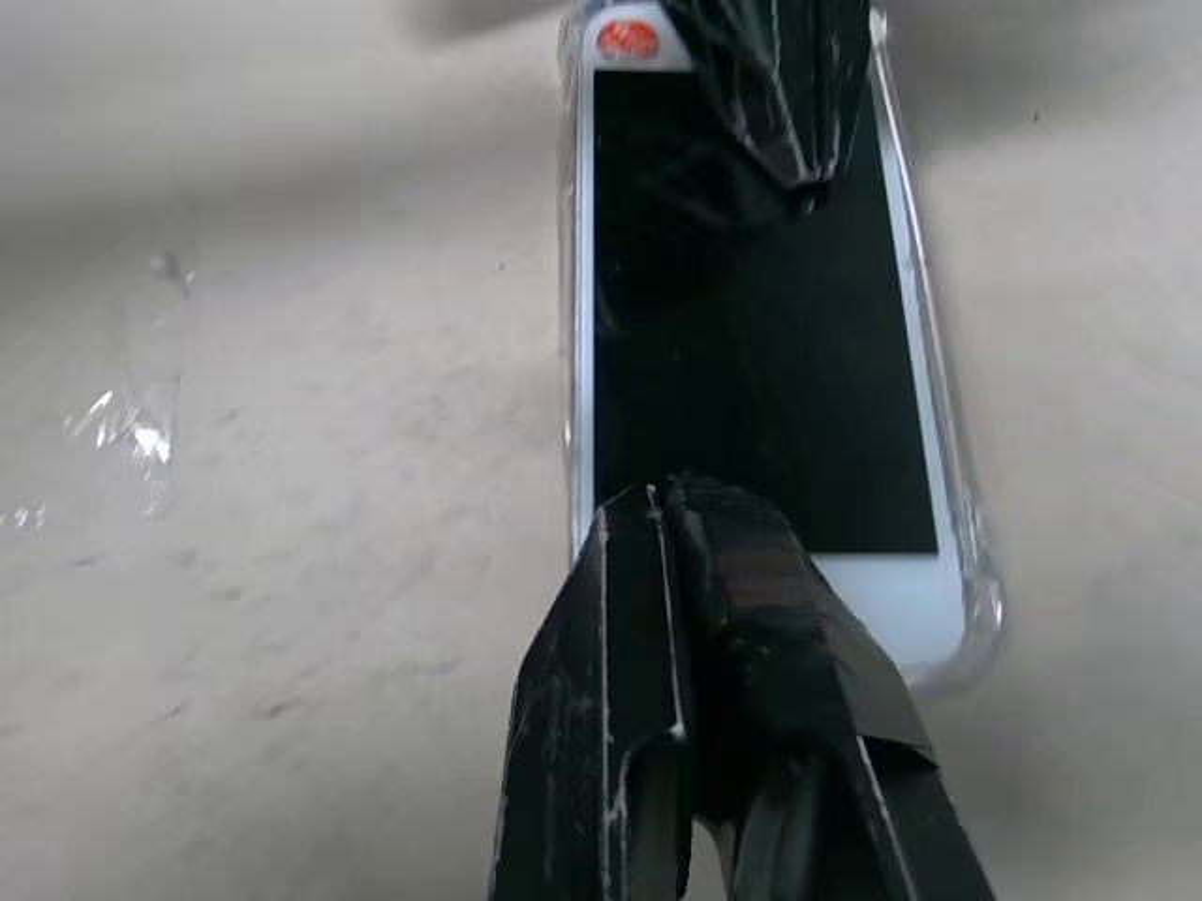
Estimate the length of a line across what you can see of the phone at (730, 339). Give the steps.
Physical size ≈ 6.0 cm
Edges: (570, 342), (936, 337)
Size in pixels = √((936 - 570)² + (342 - 337)²) = 366 px
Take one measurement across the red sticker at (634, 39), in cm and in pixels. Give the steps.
Physical size ≈ 1.1 cm
Edges: (598, 39), (658, 39)
Size in pixels = 658 - 598 = 60 px
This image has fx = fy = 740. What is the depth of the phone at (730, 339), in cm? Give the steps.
Distance = focal length · physical size / size in pixels = 740 · 6.0 / 366 = 12.1 cm
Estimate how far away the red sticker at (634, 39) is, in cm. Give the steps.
Distance = focal length · physical size / size in pixels = 740 · 1.1 / 60 = 13.6 cm
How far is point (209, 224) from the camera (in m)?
0.129
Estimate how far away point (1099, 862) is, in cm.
10.3
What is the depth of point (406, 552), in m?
0.115
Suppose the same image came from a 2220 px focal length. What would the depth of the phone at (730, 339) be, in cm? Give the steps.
Distance = focal length · physical size / size in pixels = 2220 · 6.0 / 366 = 36.4 cm
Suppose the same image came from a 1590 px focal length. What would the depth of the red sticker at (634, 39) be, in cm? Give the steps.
Distance = focal length · physical size / size in pixels = 1590 · 1.1 / 60 = 29.2 cm
